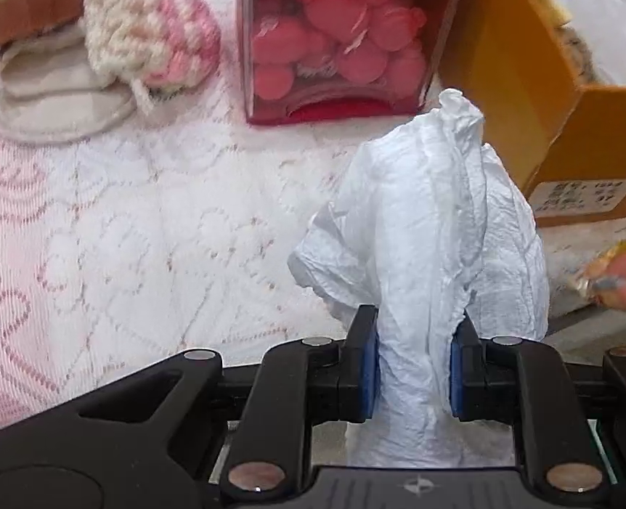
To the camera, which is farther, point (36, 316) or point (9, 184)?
point (9, 184)

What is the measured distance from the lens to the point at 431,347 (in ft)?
0.405

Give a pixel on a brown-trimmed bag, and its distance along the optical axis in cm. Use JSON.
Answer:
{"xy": [32, 10], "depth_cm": 26.6}

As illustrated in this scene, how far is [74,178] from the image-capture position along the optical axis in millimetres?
289

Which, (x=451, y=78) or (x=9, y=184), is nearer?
(x=9, y=184)

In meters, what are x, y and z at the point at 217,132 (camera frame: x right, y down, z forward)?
(-0.057, -0.069, 0.308)

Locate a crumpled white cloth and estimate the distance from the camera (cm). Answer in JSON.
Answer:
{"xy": [438, 228], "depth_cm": 13.0}

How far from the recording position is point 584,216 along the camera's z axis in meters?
0.280

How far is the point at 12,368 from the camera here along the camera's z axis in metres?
0.234

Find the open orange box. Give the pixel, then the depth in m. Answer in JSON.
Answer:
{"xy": [620, 112], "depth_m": 0.201}

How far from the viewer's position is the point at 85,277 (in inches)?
10.22

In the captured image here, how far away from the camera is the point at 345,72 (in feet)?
0.944

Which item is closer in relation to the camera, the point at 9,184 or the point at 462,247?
the point at 462,247

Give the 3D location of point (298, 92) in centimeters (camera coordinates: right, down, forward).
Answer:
(-1.0, -9.0, 29.5)

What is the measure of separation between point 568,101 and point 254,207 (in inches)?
6.50

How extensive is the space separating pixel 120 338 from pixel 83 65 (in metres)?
0.171

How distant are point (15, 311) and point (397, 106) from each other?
0.247 meters

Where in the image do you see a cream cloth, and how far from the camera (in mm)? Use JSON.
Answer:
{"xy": [54, 90], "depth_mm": 299}

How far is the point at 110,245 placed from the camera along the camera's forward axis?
0.884 feet

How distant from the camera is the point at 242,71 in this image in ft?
1.001

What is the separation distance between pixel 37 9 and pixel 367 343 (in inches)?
11.12

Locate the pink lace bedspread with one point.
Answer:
(17, 213)
